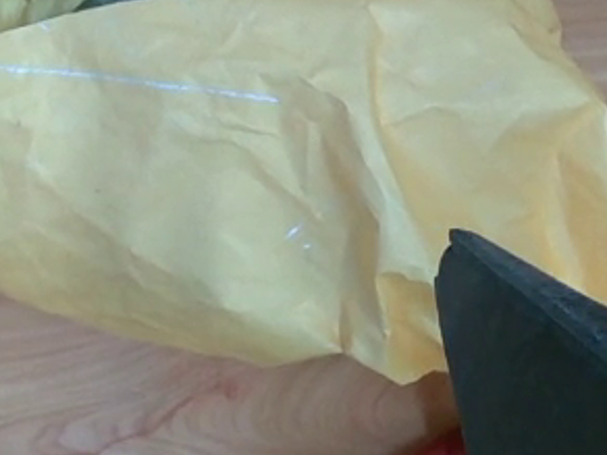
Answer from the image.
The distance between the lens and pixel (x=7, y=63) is 26.5 centimetres.
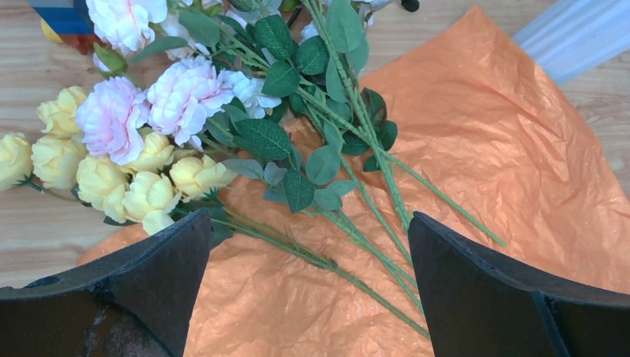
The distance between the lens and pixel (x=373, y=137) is 35.7 centimetres.
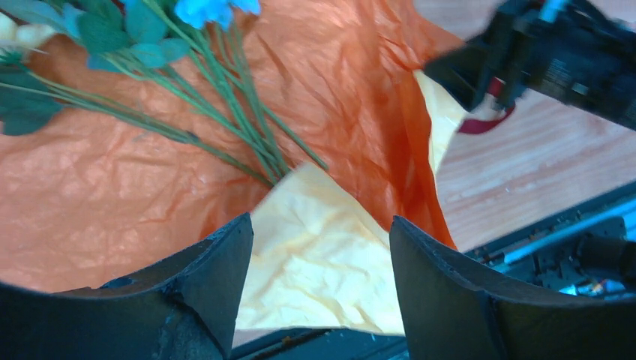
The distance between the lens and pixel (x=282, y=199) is 24.7 centimetres.
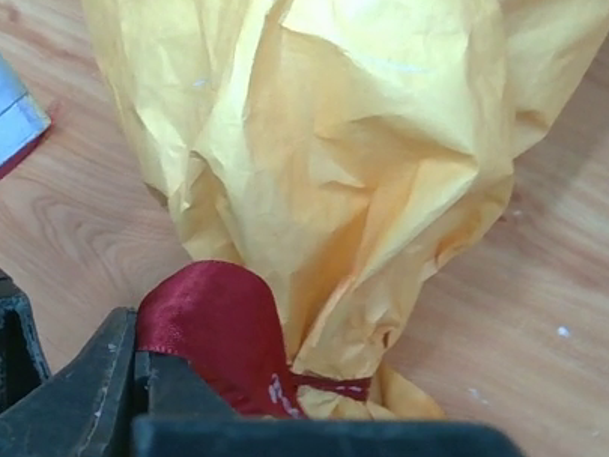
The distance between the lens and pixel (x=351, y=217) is 19.5 centimetres.
